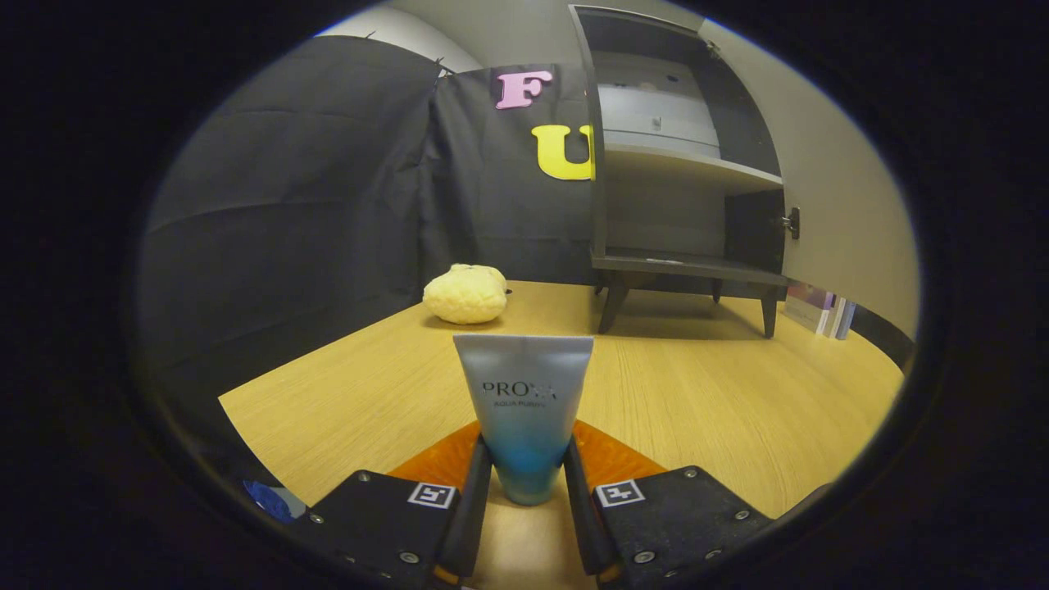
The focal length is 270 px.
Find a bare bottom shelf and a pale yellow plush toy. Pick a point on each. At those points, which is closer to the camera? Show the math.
Bare bottom shelf: at (688, 264), depth ≈ 34.1 cm
Pale yellow plush toy: at (465, 293), depth ≈ 39.3 cm
Comparison: 34.1 < 39.3
Closer: bare bottom shelf
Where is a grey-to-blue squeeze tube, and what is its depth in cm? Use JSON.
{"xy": [524, 410], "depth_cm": 9.6}
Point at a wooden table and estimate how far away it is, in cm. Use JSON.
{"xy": [713, 410], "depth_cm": 18.8}
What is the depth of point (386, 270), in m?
0.795
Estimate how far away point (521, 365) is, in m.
0.093
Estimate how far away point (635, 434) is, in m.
0.173
